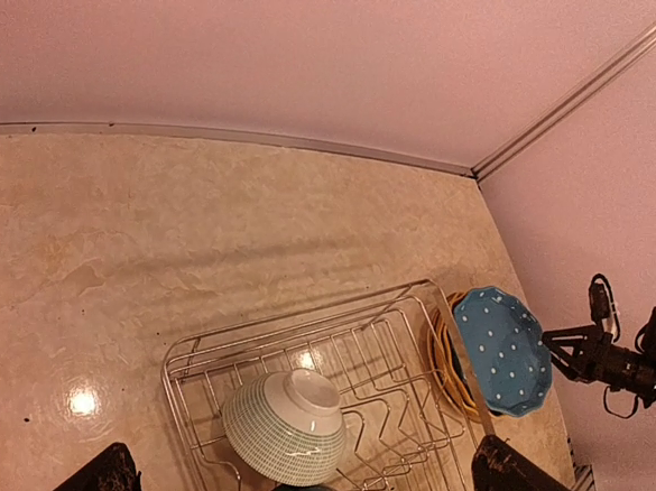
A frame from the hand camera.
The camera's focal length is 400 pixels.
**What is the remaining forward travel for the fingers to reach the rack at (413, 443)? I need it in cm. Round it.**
25 cm

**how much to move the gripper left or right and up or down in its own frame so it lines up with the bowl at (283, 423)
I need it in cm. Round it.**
1 cm left, 14 cm down

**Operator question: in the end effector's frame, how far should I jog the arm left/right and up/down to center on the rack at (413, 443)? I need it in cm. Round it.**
14 cm right, 31 cm down

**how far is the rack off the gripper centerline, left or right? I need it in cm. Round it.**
14 cm right

